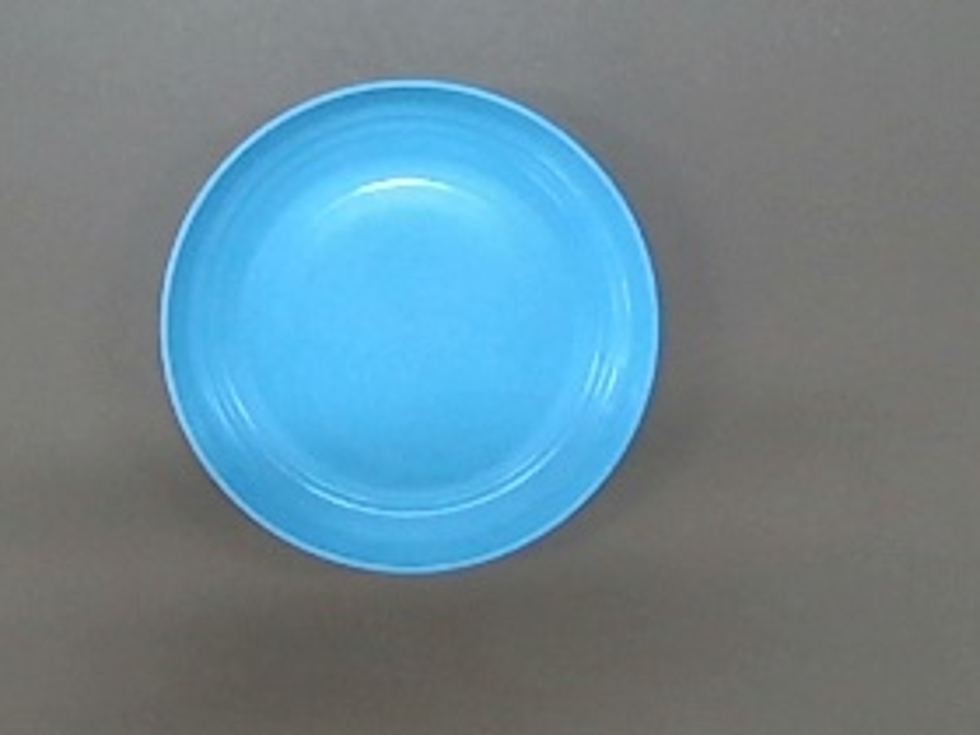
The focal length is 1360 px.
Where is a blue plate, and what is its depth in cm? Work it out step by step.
Location: (411, 323)
Edges: (162, 327), (659, 327)
Apparent span = 659 − 162 = 497 px
Real span ≈ 19.7 cm
Depth = focal length × real span / apparent span = 1360 × 19.7 / 497 = 53.9 cm
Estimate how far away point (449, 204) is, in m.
0.551
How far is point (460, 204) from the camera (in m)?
0.551
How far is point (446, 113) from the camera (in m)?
0.537
